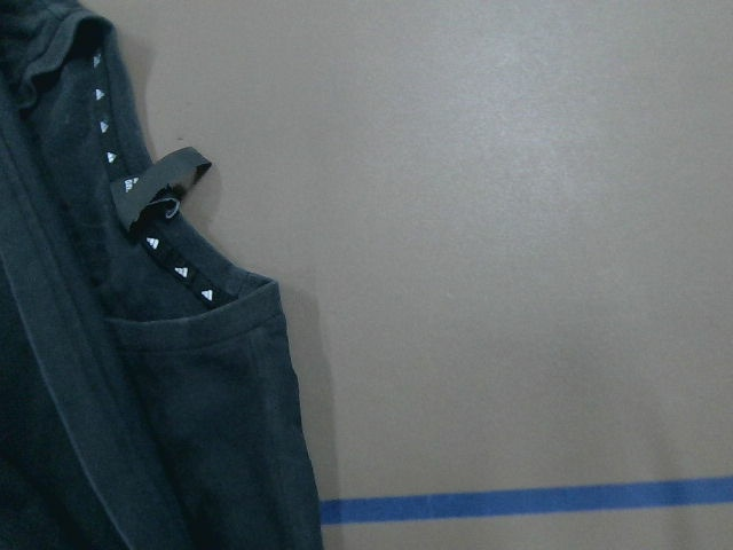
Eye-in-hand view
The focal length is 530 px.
### Compute the depth of pixel (313, 423) in camera coordinates. Roughly is fine.
I'd say 23 cm.

### More than 53 cm between the camera and pixel (344, 478)? Yes or no?
no

### So how far away from us is pixel (24, 147) in this picture? Roughly is fine.
Roughly 27 cm from the viewpoint.

### Is pixel (29, 439) less than 10 cm from the camera? Yes or no?
no

